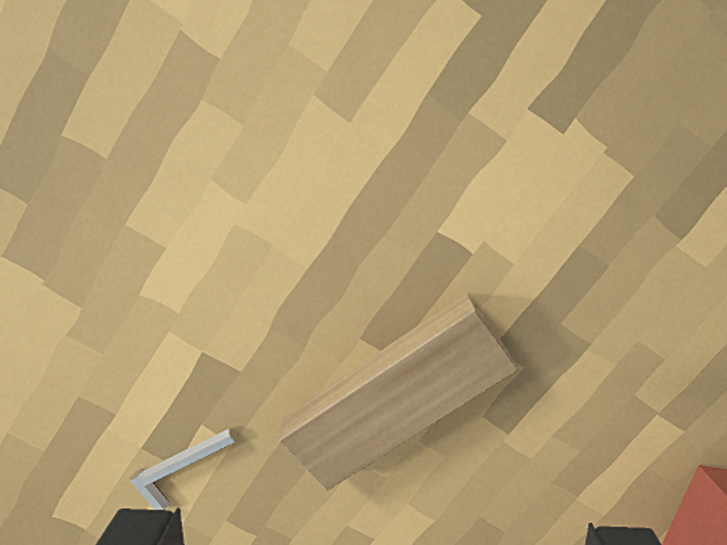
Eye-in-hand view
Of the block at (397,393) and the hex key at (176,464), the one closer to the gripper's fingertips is the block.
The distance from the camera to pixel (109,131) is 15.1 cm.
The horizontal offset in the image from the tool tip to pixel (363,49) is 0.7 cm to the left.
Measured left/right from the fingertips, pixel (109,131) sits 7.6 cm to the left.
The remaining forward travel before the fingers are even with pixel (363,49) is 7.8 cm.
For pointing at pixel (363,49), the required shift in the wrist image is up.
